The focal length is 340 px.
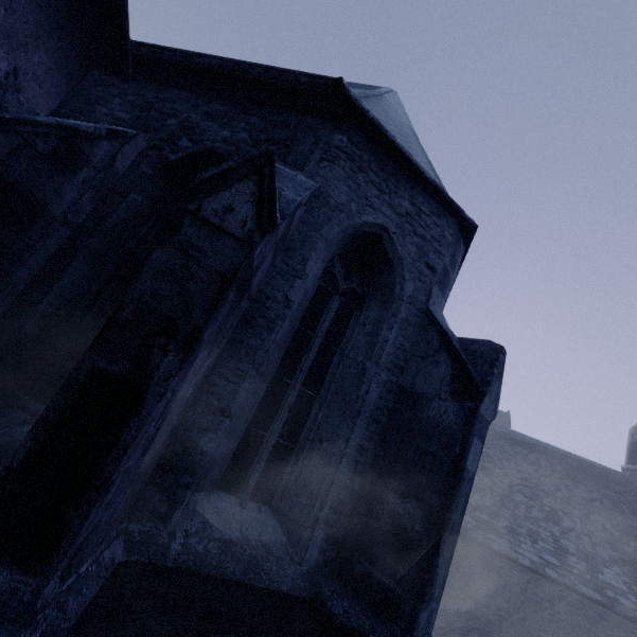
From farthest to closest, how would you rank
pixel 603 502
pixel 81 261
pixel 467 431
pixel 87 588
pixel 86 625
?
1. pixel 603 502
2. pixel 81 261
3. pixel 467 431
4. pixel 86 625
5. pixel 87 588

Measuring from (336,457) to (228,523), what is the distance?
4.19 ft

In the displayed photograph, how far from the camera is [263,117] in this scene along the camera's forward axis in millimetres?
4580

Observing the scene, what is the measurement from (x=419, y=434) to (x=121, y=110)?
6.01m

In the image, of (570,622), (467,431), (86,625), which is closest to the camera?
(86,625)

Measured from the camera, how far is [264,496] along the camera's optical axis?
3.92m

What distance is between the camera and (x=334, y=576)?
142 inches

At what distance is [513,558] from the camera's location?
1328 centimetres

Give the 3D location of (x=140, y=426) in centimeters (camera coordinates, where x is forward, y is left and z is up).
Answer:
(191, 99, -60)

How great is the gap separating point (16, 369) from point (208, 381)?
87.2 inches

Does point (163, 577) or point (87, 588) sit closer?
point (87, 588)

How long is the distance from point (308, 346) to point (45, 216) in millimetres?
3360

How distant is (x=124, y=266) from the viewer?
13.9 feet

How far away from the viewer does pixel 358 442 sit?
395cm

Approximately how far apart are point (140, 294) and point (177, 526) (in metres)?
2.26

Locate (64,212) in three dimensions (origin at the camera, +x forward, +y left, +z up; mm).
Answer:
(4038, 3000, 1259)

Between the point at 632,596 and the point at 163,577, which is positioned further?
the point at 632,596

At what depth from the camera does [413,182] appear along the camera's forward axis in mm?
4755

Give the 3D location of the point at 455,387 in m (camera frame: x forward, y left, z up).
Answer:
(3.88, -1.57, -0.78)

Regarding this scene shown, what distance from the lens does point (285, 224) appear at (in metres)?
3.06

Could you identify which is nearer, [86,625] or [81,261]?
[86,625]

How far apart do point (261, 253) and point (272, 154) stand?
28.7 inches

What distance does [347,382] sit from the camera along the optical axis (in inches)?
167
